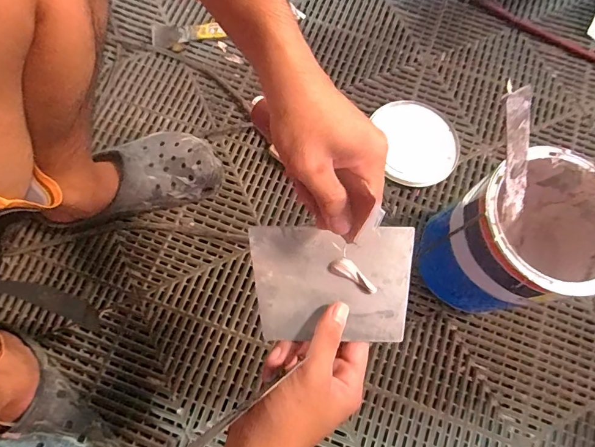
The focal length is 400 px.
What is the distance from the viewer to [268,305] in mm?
339

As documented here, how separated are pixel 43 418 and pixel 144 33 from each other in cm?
60.3

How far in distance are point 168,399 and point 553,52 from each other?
842 millimetres

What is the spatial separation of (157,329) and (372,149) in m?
0.431

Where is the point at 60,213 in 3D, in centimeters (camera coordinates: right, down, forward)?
(-31.6, -1.3, 53.6)

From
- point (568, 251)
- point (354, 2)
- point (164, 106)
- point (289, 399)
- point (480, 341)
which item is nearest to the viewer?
point (289, 399)

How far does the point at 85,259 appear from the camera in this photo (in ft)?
1.920

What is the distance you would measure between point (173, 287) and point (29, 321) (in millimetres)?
200

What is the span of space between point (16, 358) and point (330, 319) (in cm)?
38.3

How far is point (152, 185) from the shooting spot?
55.9cm

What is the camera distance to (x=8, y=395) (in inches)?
16.97

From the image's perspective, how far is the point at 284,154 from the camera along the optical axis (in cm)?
28.5

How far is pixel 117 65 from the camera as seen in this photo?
26.79 inches

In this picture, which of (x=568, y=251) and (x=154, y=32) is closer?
(x=568, y=251)

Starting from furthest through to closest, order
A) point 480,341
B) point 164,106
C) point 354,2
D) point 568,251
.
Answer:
1. point 354,2
2. point 164,106
3. point 480,341
4. point 568,251

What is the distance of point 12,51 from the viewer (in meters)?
0.272

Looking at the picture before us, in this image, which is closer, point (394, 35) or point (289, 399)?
point (289, 399)

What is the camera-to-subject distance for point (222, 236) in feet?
1.988

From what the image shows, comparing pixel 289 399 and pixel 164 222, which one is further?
pixel 164 222

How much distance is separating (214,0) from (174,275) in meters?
0.397

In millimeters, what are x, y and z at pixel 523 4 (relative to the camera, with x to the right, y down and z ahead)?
(411, -398, 739)

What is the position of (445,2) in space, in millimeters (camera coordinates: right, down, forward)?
(273, -408, 748)

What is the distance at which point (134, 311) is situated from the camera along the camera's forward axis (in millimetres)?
570
